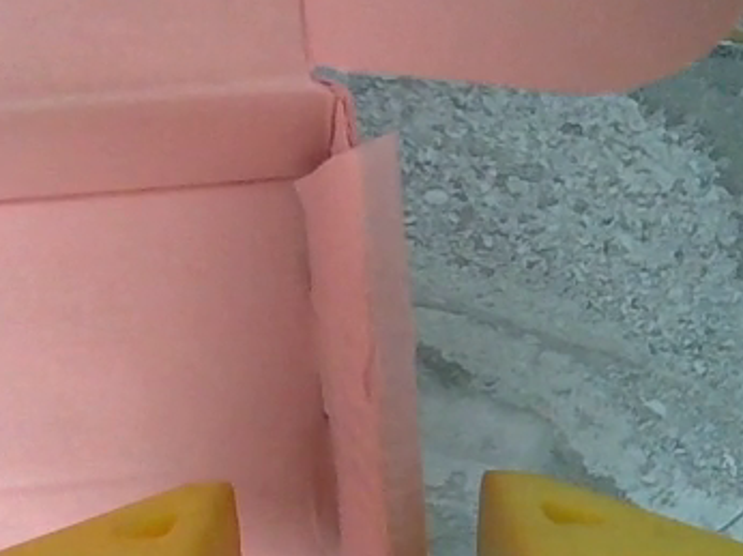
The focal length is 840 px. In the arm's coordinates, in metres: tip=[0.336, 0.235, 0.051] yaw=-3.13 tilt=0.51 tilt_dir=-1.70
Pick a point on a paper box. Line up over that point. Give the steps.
Paper box: at (31, 241)
Spot straight below the gripper: (349, 477)
Gap right in the picture ≈ -0.045 m
Gap up in the picture ≈ 0.033 m
Picture right, in the arm's axes = (cos(yaw), sin(yaw)) = (cos(-3.13), sin(-3.13)) = (-1.000, -0.012)
Picture up, in the arm's axes = (-sin(yaw), cos(yaw)) = (0.012, -1.000)
Move = gap right × picture right + gap up × picture up = -0.045 × (-1.000, -0.012) + 0.033 × (0.012, -1.000) = (0.045, -0.032) m
New position = tip + move = (0.336, 0.235) + (0.045, -0.032) = (0.381, 0.203) m
Length of the move = √(0.045² + (-0.032)²) = 0.055 m
Already lined up (within 0.02 m)? 0.055 ≥ 0.02, so no
